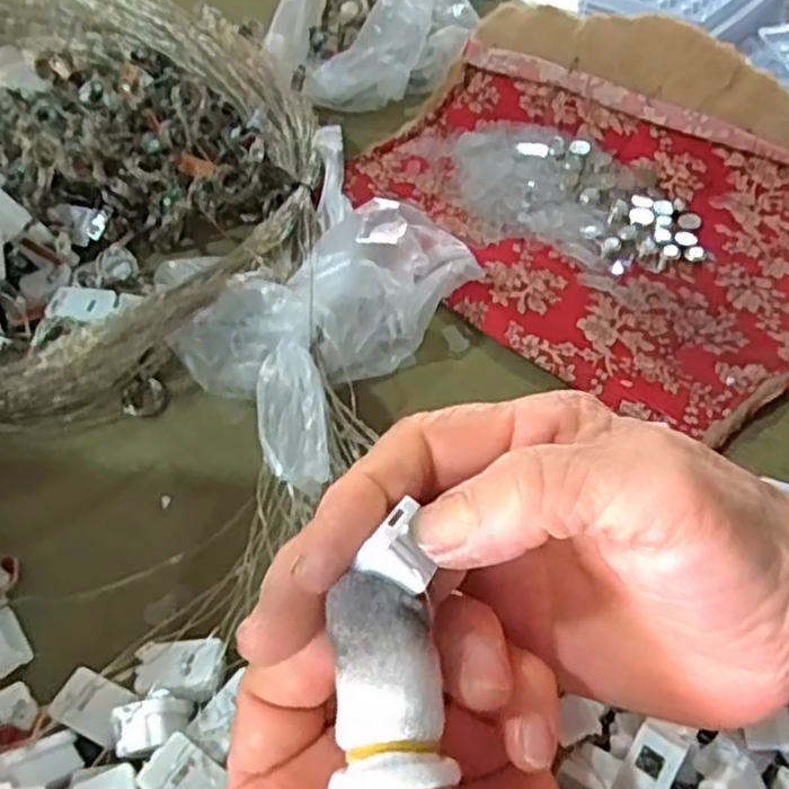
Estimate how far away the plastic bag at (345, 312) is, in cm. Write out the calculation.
Endpoints: (446, 231), (271, 472)
Actual size ~ 12.9 cm
Size in pixels = sqrt((446 - 271)**2 + (472 - 231)**2) = 298 px
Focal length ~ 800 px
Depth = focal length * actual size / size in pixels = 800 * 12.9 / 298 = 34.6 cm
